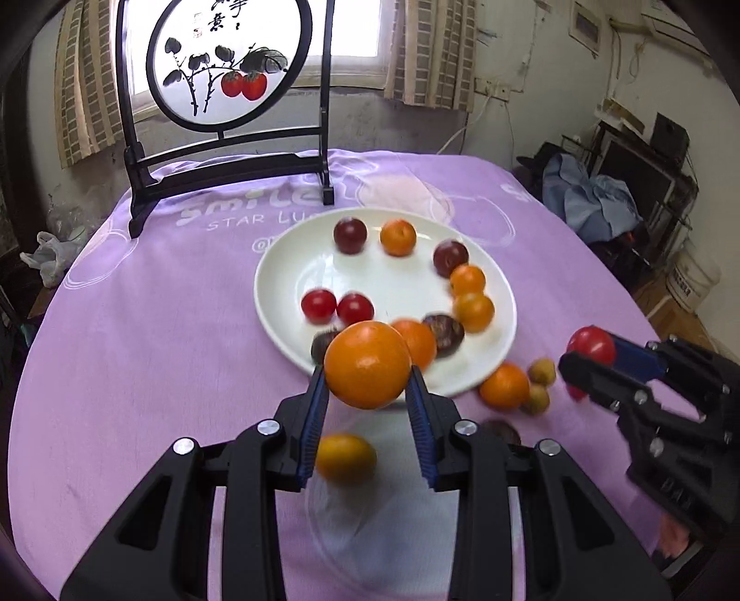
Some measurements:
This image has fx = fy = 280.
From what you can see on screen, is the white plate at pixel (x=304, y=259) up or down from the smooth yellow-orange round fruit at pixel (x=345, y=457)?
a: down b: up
b: up
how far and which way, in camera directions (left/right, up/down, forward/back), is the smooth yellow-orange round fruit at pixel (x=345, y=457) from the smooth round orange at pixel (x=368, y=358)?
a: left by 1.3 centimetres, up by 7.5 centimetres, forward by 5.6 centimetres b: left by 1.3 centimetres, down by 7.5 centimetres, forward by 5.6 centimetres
b: left by 1.3 centimetres, down by 7.5 centimetres, forward by 5.6 centimetres
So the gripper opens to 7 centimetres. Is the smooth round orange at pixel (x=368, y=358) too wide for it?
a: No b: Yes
a: No
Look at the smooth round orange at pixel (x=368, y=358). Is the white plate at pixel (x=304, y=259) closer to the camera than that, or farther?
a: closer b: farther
b: farther
